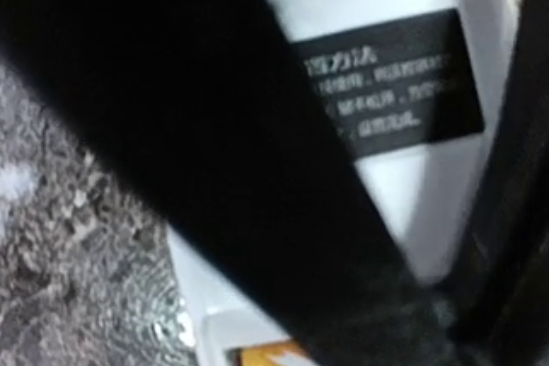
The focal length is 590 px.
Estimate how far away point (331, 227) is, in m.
0.032
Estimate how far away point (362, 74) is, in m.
0.075
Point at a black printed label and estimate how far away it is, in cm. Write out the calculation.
Position in the image: (392, 82)
Endpoints: (376, 26), (404, 147)
Size in the image = √((404 - 376)² + (147 - 26)²) = 124 px
Physical size ≈ 1.6 cm
Distance from the camera = focal length × physical size / size in the image = 590 × 1.6 / 124 = 7.6 cm
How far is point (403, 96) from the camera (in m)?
0.075
